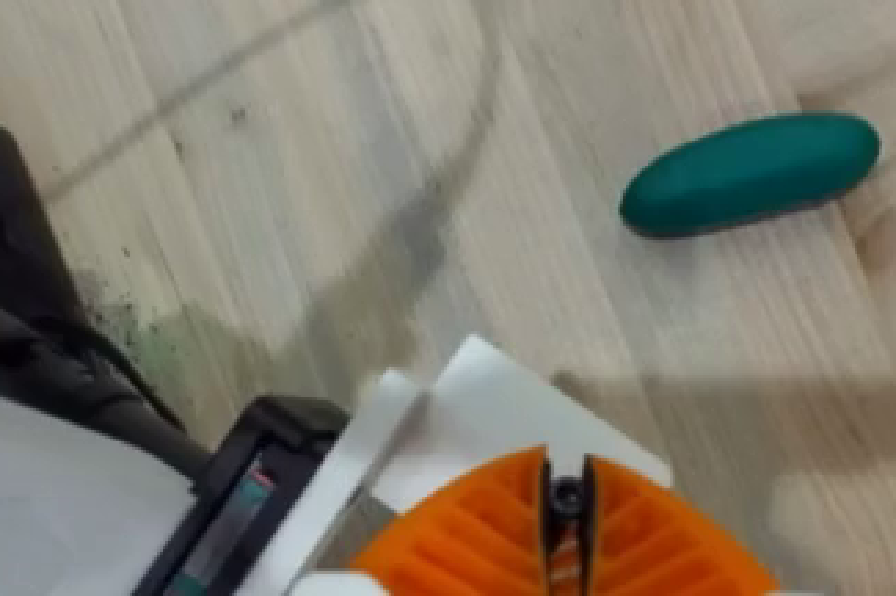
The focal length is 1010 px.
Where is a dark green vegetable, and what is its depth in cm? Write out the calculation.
Pixel: (773, 164)
Edges: (621, 202), (879, 140)
Span in the image = sqrt((879 - 621)**2 + (202 - 140)**2) = 265 px
Real span ~ 9.1 cm
Distance from the camera = focal length * real span / span in the image = 1010 * 9.1 / 265 = 34.7 cm
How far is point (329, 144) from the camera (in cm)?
39.5
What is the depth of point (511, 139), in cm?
38.8
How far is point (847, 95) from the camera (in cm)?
37.6
